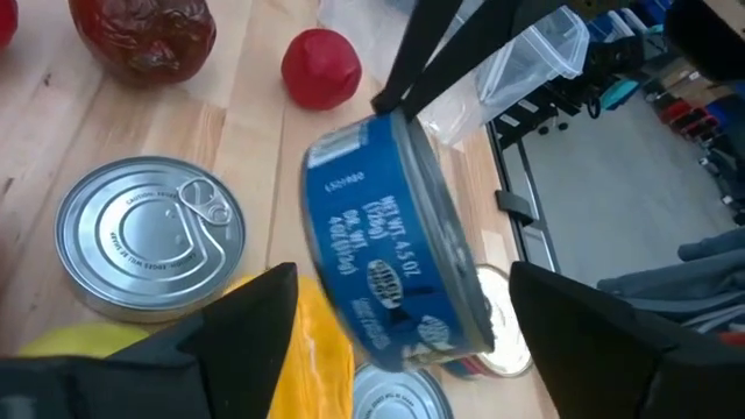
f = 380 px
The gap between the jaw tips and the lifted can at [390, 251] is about 0.025 meters.
